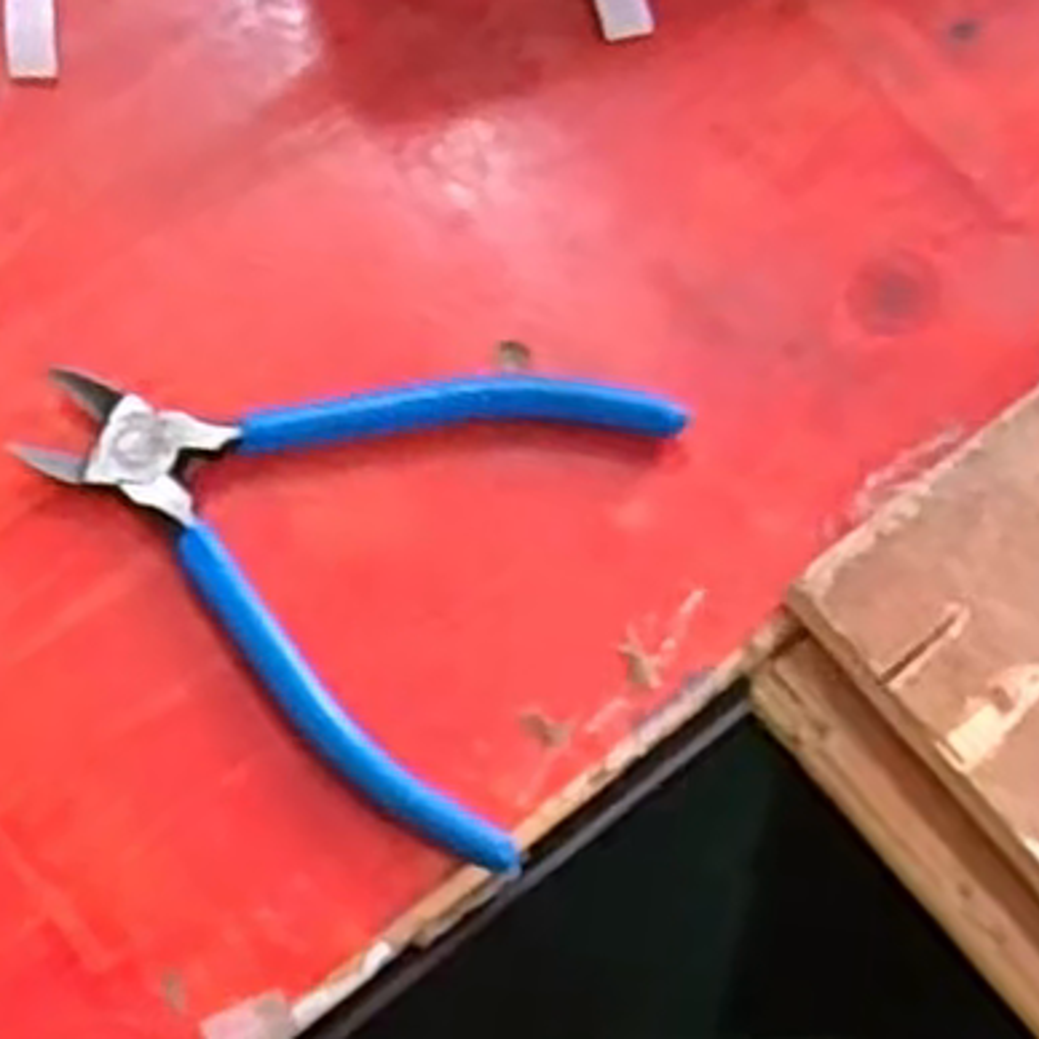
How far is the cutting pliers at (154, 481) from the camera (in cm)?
44.4
